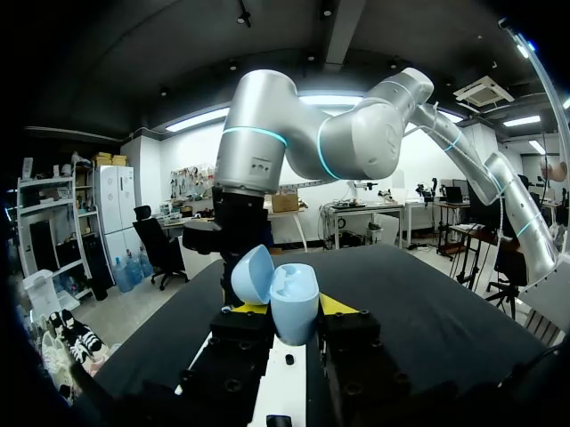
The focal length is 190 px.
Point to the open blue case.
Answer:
[287, 293]

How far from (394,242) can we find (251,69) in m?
3.606

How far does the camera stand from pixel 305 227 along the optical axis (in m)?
3.113

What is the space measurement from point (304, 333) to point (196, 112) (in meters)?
3.514

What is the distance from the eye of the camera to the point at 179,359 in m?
0.185

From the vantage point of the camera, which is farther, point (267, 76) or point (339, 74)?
point (339, 74)

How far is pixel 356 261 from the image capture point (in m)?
0.545

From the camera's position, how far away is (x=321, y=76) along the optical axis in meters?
2.333

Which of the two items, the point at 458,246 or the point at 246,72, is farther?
the point at 246,72

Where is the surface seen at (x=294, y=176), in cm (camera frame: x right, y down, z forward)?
(-5.9, -77.2, 298.0)

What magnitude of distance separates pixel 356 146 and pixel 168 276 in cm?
301.5

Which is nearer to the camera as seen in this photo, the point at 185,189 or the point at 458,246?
the point at 458,246

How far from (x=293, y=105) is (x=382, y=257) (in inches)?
19.82

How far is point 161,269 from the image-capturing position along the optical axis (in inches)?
84.68

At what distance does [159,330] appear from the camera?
24.4cm

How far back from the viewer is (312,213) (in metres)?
3.090

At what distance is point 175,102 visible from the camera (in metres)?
2.312

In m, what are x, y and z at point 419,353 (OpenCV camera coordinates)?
(0.168, 0.179, 0.172)
